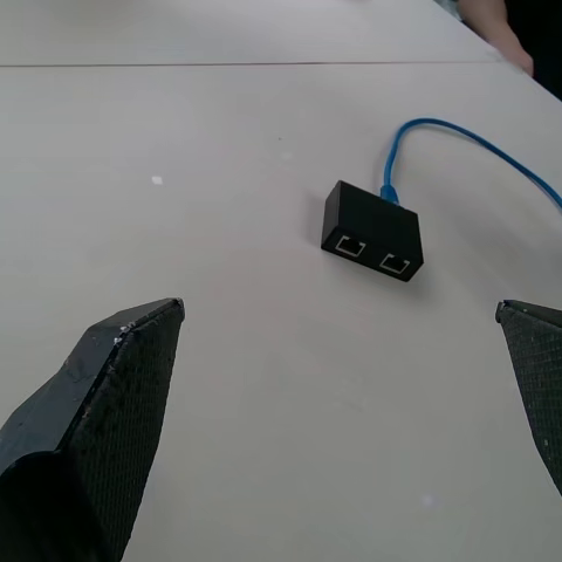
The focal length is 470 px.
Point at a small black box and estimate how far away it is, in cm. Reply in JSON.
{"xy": [369, 231], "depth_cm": 24.7}
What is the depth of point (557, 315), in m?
0.084
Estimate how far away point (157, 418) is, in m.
0.084
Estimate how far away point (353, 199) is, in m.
0.258
